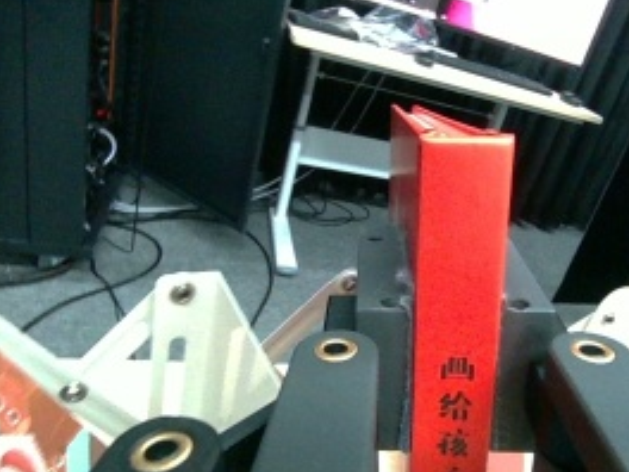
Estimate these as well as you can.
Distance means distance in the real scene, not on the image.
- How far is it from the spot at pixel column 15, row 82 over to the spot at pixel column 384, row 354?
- Roughly 1.365 metres in a straight line.
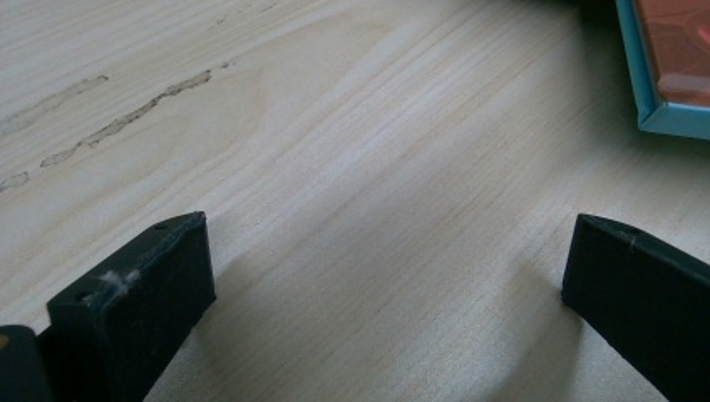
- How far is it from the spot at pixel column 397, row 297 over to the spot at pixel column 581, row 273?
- Roughly 0.043 metres in a straight line.
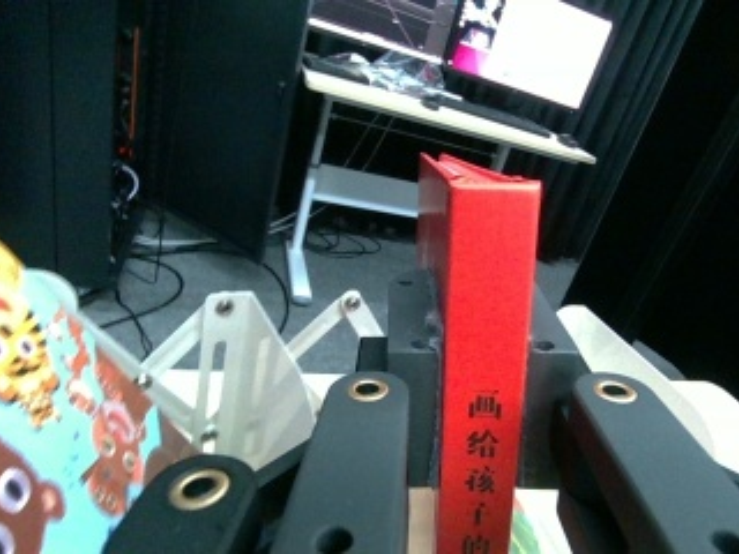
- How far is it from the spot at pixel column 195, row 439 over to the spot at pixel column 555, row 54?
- Roughly 2.030 metres in a straight line.
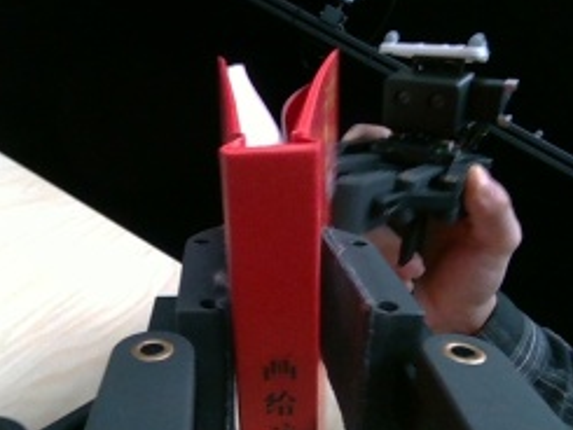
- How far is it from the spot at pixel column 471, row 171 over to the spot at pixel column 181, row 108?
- Roughly 1.136 metres in a straight line.
